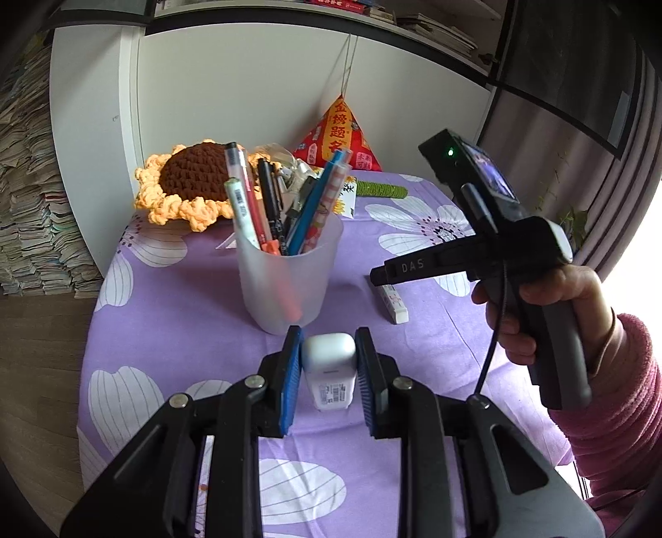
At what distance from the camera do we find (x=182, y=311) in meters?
0.203

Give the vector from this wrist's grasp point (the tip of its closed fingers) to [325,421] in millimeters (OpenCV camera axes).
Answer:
(-5, 77, 33)

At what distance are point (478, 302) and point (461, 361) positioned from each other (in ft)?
0.290

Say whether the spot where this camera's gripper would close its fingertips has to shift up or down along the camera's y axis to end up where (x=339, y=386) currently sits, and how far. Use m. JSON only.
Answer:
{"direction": "down", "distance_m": 0.024}

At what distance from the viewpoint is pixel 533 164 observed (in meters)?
0.585

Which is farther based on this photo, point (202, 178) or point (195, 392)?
point (202, 178)

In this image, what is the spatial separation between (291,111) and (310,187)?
1.594ft

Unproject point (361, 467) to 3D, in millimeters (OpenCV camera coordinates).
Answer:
(21, 141, 141)

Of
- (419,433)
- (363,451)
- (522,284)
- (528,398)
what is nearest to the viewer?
(419,433)

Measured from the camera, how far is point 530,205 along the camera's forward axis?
629 millimetres

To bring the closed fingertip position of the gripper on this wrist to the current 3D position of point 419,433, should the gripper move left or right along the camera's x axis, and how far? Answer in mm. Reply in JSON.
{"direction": "right", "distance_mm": 24}

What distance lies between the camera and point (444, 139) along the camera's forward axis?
14.3 cm

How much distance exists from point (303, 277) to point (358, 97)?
0.598m

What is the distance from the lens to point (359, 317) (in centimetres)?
23.9

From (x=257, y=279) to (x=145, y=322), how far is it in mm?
130

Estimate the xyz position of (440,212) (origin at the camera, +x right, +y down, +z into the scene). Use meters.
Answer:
(0.198, -0.106, 0.430)

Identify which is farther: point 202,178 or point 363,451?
point 202,178

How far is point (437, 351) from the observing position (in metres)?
0.225

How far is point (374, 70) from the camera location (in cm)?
49.6

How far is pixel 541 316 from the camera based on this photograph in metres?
0.121

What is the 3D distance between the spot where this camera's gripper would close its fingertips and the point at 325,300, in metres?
0.117

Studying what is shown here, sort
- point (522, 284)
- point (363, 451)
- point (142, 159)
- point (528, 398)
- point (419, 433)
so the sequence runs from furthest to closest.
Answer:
1. point (142, 159)
2. point (528, 398)
3. point (363, 451)
4. point (522, 284)
5. point (419, 433)

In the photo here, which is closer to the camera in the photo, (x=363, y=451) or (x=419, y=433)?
(x=419, y=433)

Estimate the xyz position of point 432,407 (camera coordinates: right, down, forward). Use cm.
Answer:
(3.0, 4.1, 6.4)

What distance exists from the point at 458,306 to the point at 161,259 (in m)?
0.350

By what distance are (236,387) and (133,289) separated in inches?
8.65

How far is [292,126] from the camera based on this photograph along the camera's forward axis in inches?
22.15
